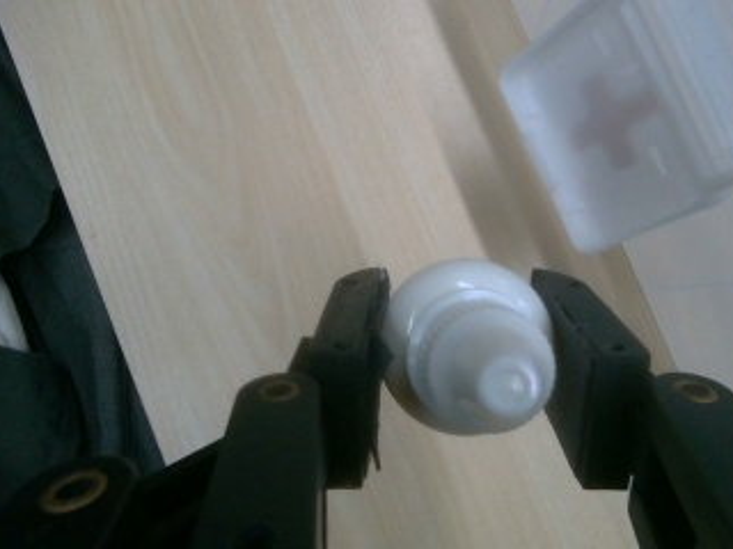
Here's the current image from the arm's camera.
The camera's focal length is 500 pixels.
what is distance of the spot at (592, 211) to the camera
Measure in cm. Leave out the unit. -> 15.1
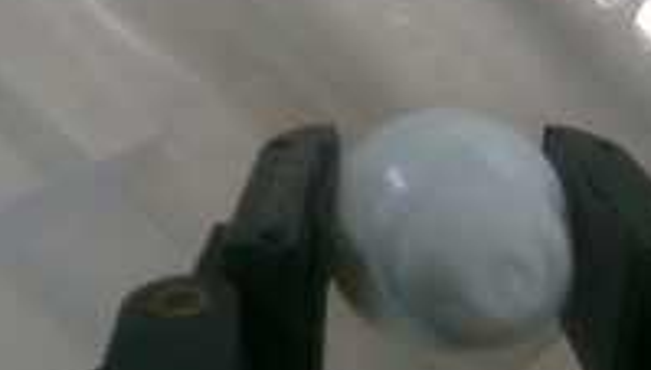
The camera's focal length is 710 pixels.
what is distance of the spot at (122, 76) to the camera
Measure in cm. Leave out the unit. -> 15.3
